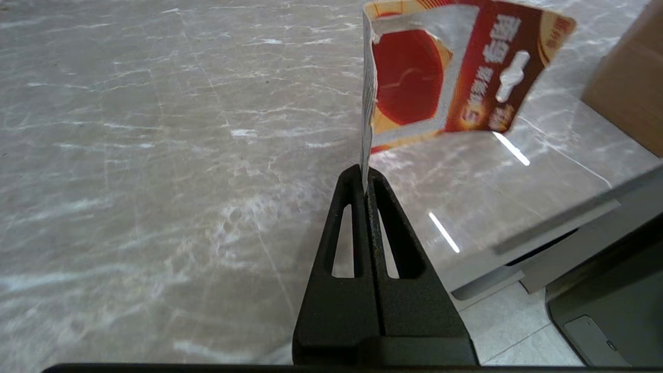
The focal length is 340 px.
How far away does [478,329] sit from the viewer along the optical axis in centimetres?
98.0

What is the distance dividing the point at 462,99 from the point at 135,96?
0.684 ft

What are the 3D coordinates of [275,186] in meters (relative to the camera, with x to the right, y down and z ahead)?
(-0.031, -0.002, 0.185)

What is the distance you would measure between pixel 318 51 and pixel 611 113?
207mm

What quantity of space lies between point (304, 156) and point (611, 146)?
0.625 ft

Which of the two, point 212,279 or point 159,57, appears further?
point 159,57

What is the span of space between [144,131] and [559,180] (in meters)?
0.247

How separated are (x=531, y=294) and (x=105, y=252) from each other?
117.7 centimetres

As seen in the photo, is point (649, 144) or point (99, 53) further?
point (99, 53)

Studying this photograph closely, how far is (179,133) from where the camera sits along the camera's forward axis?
0.683 feet

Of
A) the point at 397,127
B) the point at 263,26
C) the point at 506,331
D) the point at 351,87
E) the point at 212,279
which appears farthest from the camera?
the point at 506,331

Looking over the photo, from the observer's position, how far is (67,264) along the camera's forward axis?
0.155 meters

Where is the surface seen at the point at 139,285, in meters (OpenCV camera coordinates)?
(-0.085, 0.042, 0.150)

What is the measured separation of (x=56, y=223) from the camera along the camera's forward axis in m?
0.168

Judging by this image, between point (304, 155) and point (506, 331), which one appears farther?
point (506, 331)

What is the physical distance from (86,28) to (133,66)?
78mm

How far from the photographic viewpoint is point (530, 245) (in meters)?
0.187

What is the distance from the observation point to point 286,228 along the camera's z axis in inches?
6.68

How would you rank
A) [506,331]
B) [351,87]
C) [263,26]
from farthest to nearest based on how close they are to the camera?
[506,331]
[263,26]
[351,87]

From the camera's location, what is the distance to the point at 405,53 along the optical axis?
0.497ft

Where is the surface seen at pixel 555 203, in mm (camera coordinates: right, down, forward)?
(121, 7, 184)

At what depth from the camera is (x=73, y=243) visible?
161mm

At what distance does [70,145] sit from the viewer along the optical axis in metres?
0.201
